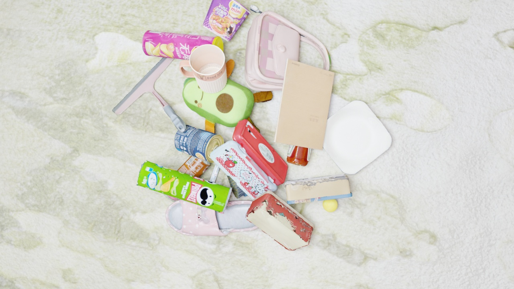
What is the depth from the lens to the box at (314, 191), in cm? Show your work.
Edge pixels: (285, 192), (349, 184)
Actual span parallel to the image plane ≈ 16.9 cm
Span in pixels = √((349 − 285)² + (192 − 184)²) = 64 px
Focal length ≈ 370 px
Distance = focal length × actual span / span in pixels = 370 × 16.9 / 64 = 97.7 cm
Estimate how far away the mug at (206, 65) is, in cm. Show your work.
Edge pixels: (205, 44), (205, 92)
Actual span parallel to the image plane ≈ 12.0 cm
Span in pixels = 92 − 44 = 48 px
Distance = focal length × actual span / span in pixels = 370 × 12.0 / 48 = 92.5 cm
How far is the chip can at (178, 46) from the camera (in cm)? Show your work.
Edge pixels: (142, 42), (223, 49)
Actual span parallel to the image plane ≈ 21.9 cm
Span in pixels = √((223 − 142)² + (49 − 42)²) = 81 px
Distance = focal length × actual span / span in pixels = 370 × 21.9 / 81 = 100.0 cm
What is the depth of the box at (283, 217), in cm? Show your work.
Edge pixels: (252, 201), (309, 243)
Actual span parallel to the image plane ≈ 18.2 cm
Span in pixels = √((309 − 252)² + (243 − 201)²) = 71 px
Distance = focal length × actual span / span in pixels = 370 × 18.2 / 71 = 94.8 cm
